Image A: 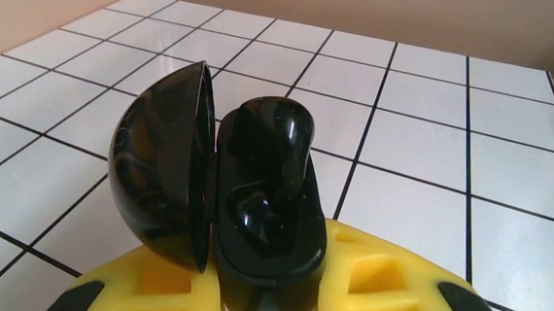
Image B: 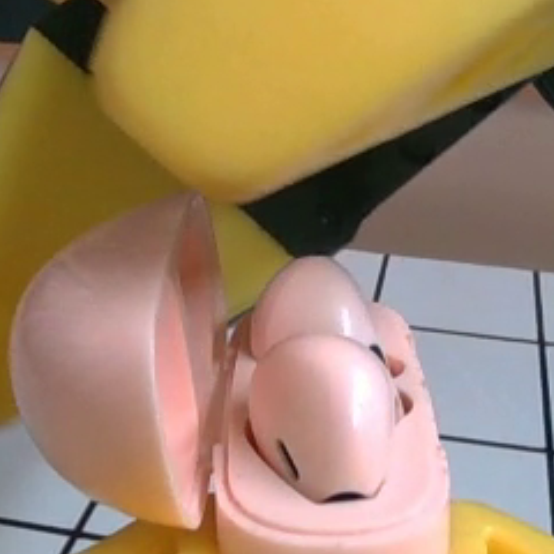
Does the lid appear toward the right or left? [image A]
left

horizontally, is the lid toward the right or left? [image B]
left

